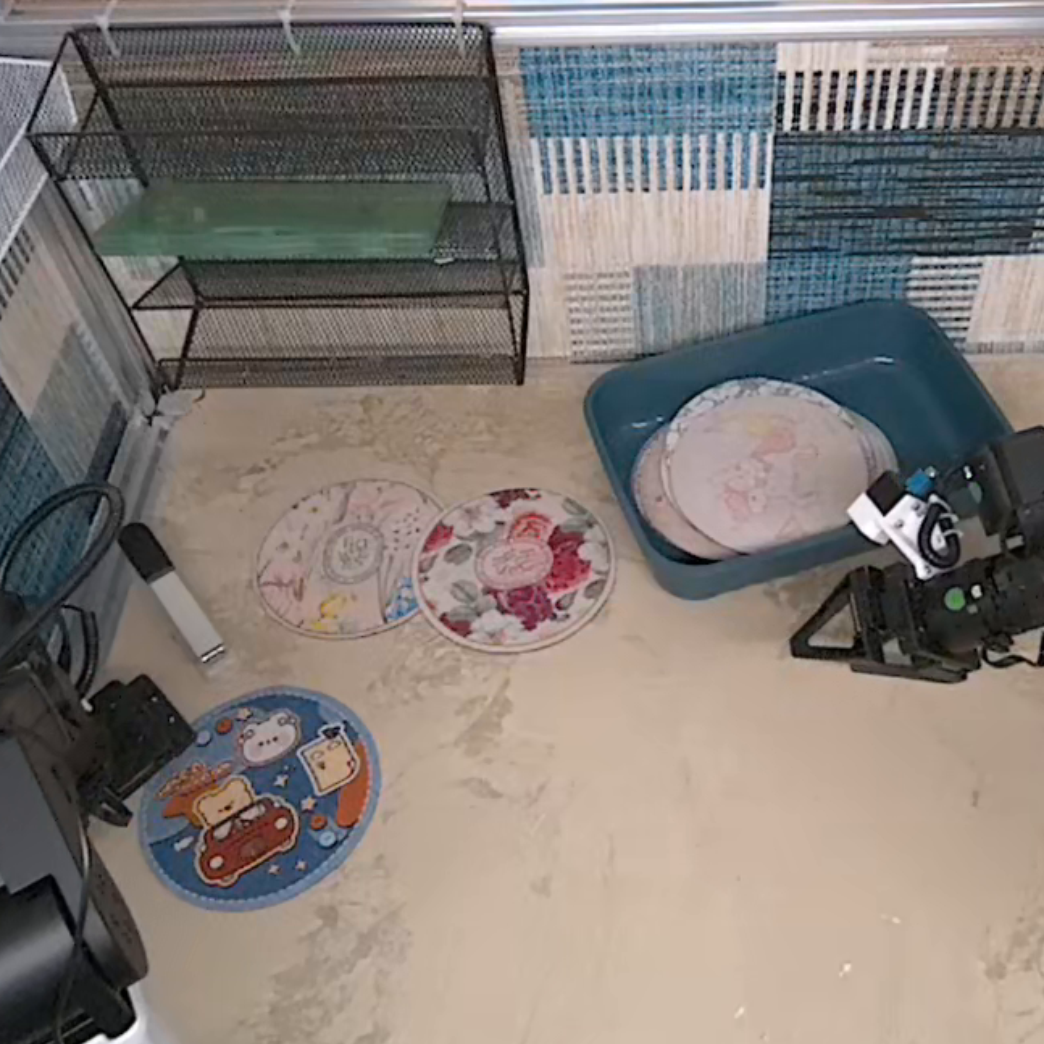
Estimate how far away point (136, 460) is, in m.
1.223
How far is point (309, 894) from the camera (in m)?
0.903
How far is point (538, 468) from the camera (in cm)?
117.1
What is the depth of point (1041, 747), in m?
0.968
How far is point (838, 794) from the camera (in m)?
0.943
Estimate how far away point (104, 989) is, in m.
0.491
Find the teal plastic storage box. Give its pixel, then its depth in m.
(941, 413), 1.172 m
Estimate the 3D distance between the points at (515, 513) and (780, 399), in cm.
27.2
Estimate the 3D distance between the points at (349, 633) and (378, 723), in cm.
9.3
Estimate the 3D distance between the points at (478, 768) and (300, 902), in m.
0.159
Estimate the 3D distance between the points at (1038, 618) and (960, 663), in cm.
7.3
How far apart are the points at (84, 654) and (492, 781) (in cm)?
30.9
